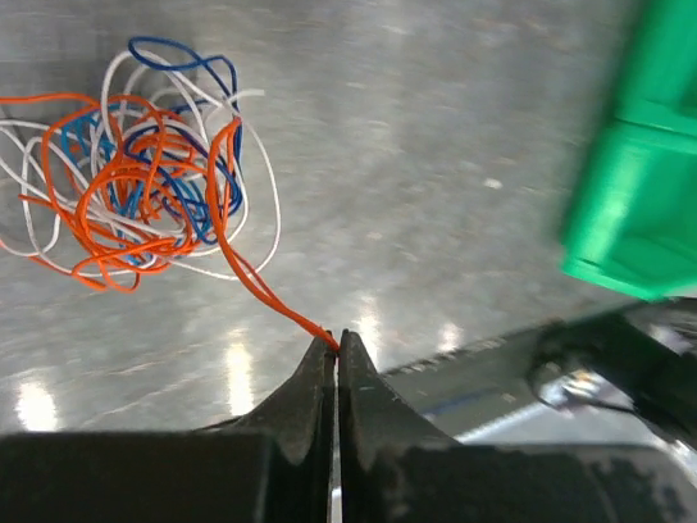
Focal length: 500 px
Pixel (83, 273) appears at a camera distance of 248 mm.
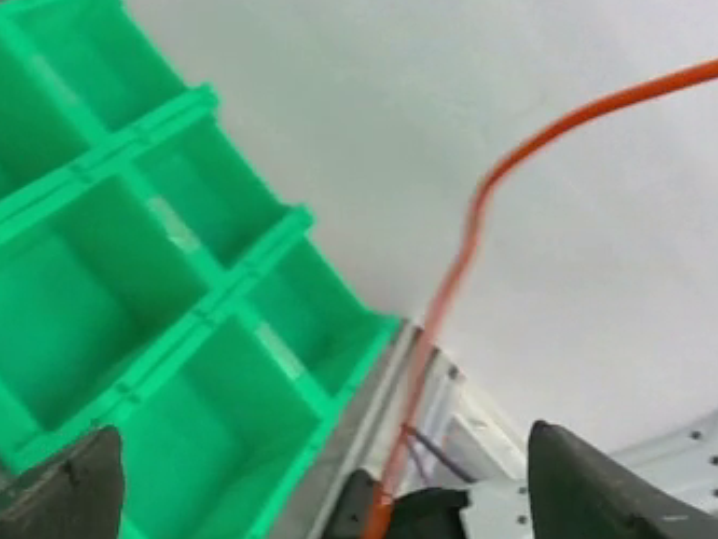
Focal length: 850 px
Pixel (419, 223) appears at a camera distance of 810 mm.
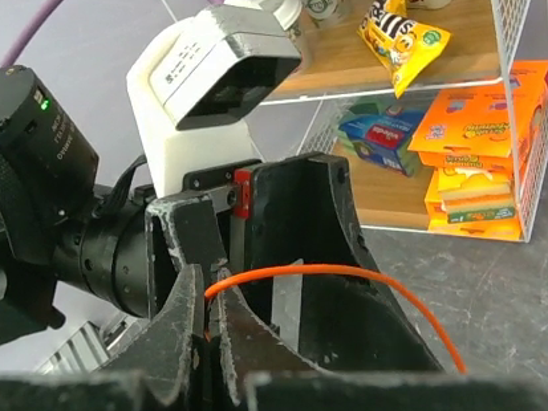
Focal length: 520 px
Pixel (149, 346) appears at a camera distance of 89 mm.
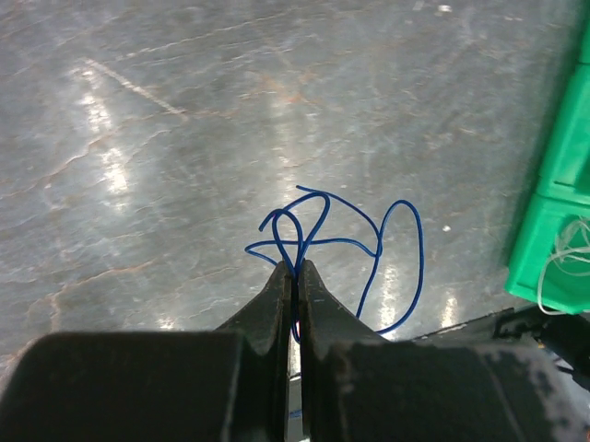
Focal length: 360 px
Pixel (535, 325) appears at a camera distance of 497 mm.
